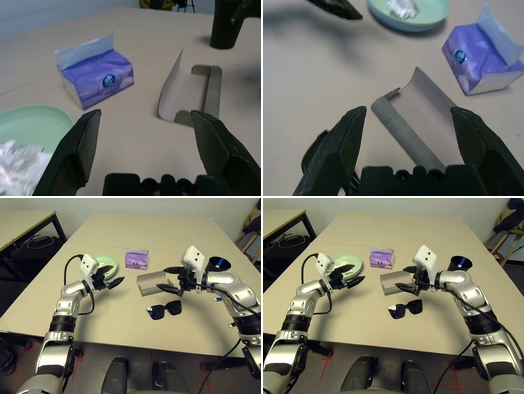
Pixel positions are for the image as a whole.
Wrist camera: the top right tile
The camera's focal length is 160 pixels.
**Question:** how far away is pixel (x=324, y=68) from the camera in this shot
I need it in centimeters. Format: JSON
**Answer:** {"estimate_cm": 25.8}

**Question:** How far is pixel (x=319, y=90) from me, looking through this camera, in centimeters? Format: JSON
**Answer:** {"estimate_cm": 23.8}

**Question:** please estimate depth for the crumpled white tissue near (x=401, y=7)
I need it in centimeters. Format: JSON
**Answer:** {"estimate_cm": 33.2}

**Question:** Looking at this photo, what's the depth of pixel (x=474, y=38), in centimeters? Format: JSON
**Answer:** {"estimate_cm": 28.3}

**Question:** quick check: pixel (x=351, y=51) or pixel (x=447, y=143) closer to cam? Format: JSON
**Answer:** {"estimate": "pixel (x=447, y=143)"}

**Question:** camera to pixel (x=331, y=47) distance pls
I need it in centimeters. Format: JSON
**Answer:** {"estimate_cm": 28.1}

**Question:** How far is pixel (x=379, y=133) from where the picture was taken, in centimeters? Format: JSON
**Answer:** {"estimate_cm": 22.7}

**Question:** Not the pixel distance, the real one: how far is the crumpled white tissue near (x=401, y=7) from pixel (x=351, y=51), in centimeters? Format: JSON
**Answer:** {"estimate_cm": 14.7}

